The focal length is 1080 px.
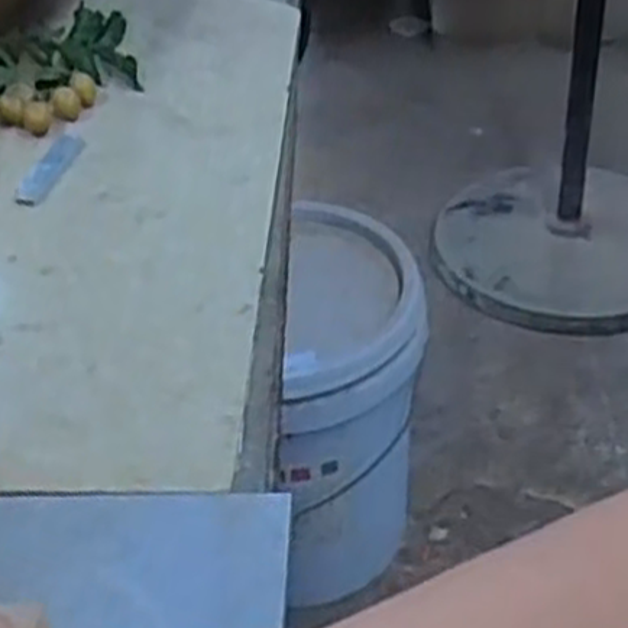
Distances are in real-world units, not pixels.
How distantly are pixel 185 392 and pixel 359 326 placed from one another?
26.24 inches

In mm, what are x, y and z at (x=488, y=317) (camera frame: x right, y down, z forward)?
(251, 4, 1590)

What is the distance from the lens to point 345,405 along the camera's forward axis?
1.05m

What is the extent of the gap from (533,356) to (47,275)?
0.99 m

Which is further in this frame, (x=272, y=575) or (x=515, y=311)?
(x=515, y=311)

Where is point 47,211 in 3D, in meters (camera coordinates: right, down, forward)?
(-0.174, -0.066, 0.694)

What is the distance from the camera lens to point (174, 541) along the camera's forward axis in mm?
497

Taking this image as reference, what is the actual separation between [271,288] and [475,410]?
0.86m

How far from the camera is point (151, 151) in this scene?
74.3cm

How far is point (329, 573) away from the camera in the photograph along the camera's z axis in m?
1.27

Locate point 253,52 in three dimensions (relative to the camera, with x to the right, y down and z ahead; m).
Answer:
(-0.045, -0.199, 0.814)

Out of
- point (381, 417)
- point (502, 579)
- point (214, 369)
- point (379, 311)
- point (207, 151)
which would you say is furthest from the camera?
point (379, 311)

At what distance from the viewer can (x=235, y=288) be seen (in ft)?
2.05

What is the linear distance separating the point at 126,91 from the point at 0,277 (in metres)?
0.22

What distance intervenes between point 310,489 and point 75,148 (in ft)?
1.64

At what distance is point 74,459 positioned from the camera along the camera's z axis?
54.2 centimetres

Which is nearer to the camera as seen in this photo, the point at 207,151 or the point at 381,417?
the point at 207,151

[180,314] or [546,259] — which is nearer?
[180,314]

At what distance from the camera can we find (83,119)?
2.555 ft

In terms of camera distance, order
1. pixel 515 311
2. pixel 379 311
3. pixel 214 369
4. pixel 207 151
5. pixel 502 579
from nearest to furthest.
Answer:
pixel 502 579, pixel 214 369, pixel 207 151, pixel 379 311, pixel 515 311

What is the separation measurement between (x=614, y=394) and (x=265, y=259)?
3.151 feet

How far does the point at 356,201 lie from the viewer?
1.90 metres

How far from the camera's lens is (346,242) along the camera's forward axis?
1203 mm
